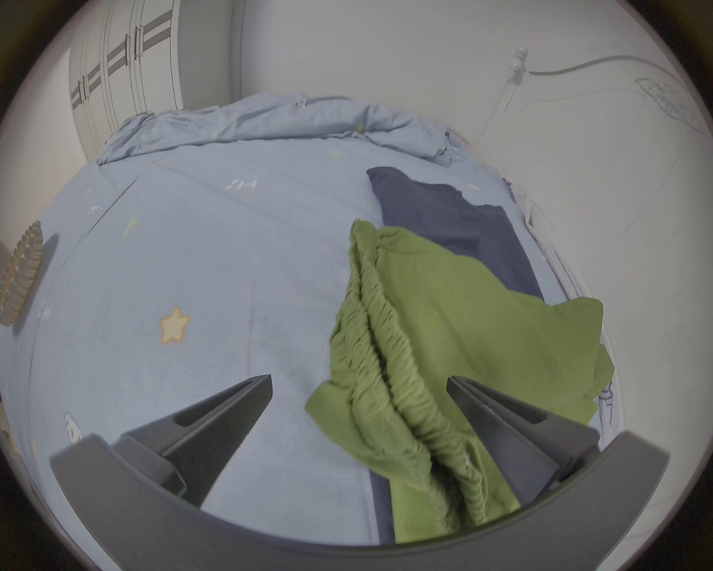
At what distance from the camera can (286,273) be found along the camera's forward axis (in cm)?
18.7

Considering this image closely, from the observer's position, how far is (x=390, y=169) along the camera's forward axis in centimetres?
29.1

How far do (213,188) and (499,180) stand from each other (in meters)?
0.765

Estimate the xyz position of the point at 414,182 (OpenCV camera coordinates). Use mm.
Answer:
(103, -181, 308)

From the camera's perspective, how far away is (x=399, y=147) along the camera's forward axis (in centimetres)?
42.7

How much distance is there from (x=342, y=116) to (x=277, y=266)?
47.3 centimetres

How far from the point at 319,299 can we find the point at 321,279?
0.073 ft

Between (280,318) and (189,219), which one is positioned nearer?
(280,318)

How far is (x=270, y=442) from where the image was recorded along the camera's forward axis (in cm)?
10.8

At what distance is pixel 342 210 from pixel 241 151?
11.80 inches

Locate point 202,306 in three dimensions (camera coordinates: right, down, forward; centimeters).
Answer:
(-14.3, 1.9, 15.0)

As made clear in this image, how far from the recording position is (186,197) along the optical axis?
223 mm

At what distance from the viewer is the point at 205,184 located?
24.6 centimetres

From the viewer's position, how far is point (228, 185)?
0.824ft

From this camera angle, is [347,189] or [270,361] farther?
[347,189]

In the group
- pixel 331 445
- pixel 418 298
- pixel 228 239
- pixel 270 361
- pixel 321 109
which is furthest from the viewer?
pixel 321 109

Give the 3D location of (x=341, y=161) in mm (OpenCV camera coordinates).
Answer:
(-30, -251, 349)

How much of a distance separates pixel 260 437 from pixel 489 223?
41.8 cm

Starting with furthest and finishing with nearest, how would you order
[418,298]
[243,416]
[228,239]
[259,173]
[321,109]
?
[321,109]
[259,173]
[228,239]
[418,298]
[243,416]

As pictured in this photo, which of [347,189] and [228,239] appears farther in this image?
[347,189]

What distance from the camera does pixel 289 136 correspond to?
39.1 cm

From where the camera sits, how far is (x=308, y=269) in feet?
0.636

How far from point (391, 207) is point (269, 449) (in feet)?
0.946
